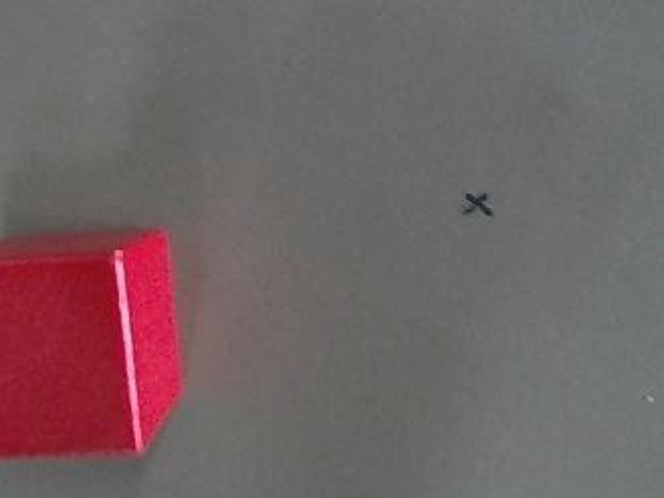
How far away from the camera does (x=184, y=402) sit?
27.1 centimetres

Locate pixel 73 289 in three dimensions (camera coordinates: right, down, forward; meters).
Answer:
(-0.061, 0.010, 0.215)

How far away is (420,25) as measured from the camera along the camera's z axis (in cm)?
25.3

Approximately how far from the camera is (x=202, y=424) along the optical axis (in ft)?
0.891

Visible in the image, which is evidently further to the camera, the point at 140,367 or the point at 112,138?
the point at 112,138

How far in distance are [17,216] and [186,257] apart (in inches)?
2.04

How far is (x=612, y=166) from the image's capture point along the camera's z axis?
25.6 centimetres

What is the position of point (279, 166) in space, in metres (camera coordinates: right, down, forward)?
(-0.015, -0.023, 0.260)

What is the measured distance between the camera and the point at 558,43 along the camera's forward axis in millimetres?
253

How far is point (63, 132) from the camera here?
0.262m

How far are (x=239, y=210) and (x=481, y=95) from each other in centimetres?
7.4

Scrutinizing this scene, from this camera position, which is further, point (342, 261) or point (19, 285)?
point (342, 261)

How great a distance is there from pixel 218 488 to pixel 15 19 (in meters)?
0.148

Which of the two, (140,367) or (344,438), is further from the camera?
(344,438)

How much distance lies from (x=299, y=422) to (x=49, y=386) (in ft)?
0.258

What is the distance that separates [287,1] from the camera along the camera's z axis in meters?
0.254

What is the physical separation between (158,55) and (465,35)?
0.085 metres

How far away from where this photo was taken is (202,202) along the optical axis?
263mm

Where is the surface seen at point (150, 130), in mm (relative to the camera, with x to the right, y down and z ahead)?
(-52, -34, 261)

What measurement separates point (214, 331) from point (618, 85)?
0.423 feet

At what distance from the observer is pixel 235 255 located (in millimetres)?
264
